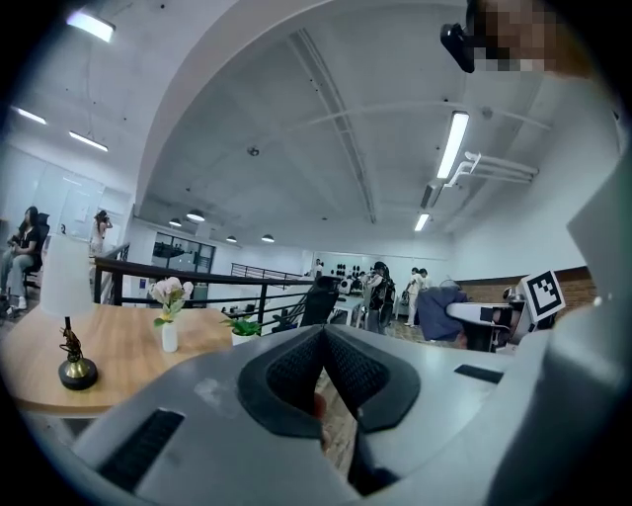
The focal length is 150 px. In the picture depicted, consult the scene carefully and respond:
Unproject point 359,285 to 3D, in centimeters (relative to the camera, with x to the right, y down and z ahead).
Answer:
(113.2, 87.7, 389.0)

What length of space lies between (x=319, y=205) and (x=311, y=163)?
1823mm

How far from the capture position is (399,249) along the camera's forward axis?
4961 mm

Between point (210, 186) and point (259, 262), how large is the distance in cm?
374.6

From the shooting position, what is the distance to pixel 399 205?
3.878 metres

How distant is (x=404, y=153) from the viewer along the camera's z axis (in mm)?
2152

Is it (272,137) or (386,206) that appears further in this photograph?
(386,206)

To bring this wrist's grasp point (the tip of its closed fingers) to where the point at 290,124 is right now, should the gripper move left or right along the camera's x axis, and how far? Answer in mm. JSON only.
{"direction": "left", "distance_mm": 451}

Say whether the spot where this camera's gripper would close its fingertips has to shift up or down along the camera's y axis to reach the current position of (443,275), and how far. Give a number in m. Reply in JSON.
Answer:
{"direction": "down", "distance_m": 0.728}

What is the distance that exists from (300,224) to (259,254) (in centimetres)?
235.9

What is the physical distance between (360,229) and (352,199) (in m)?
1.728

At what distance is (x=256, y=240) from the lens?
261.38 inches

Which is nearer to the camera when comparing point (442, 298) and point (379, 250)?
point (442, 298)

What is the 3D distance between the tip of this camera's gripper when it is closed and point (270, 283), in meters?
1.762

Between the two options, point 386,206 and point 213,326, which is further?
point 386,206

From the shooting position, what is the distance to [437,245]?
444.2 centimetres

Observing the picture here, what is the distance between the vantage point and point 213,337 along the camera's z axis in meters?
0.611

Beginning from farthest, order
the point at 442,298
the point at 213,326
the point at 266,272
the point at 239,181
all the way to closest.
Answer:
the point at 266,272
the point at 239,181
the point at 213,326
the point at 442,298

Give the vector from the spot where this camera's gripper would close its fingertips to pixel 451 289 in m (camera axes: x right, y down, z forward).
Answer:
(0.210, 0.006, 0.082)

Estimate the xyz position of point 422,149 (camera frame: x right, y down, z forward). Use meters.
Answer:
(1.784, -1.764, 1.949)

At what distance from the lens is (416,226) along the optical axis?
389.1cm

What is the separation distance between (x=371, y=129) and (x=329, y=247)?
437.7cm

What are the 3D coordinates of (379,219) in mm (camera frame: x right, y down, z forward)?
(2191, -1162, 5015)

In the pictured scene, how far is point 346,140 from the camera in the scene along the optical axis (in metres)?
2.126

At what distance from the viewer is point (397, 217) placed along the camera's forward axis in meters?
4.651

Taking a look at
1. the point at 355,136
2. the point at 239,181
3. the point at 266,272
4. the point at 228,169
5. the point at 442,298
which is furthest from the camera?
the point at 266,272

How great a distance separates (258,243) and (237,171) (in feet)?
12.535
